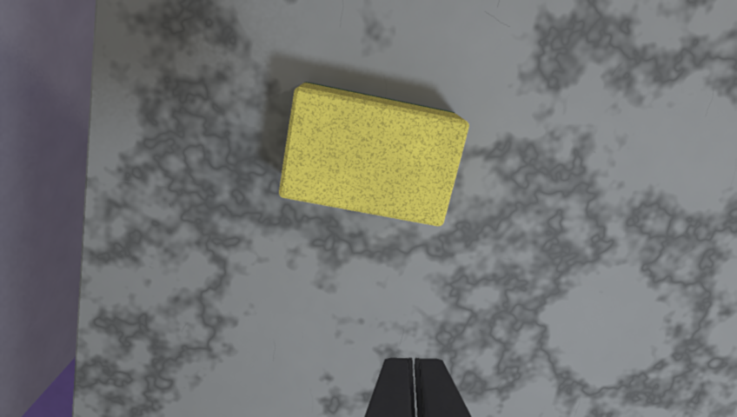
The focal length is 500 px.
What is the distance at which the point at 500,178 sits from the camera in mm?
316

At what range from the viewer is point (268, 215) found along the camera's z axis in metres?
0.321

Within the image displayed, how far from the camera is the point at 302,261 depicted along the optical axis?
33.1 centimetres

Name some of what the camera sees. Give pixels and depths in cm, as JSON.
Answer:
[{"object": "sponge", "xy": [371, 154], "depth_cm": 26.9}]

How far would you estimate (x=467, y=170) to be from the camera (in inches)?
12.36

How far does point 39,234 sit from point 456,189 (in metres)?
0.877

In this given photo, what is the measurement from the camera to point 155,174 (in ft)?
1.018

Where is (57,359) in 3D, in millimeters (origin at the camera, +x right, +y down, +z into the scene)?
(-671, 325, 1076)

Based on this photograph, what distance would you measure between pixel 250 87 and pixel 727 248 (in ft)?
1.077

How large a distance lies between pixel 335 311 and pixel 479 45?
0.195 meters

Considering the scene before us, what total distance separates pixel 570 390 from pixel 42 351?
103.5cm

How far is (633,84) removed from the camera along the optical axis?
0.299 m

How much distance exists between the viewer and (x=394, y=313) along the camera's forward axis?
345mm

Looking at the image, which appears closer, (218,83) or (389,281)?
(218,83)

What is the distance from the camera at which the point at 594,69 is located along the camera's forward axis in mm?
296

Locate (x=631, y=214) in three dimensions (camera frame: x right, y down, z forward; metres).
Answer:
(0.172, 0.004, 0.326)

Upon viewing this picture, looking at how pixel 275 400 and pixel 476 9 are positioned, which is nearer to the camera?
pixel 476 9
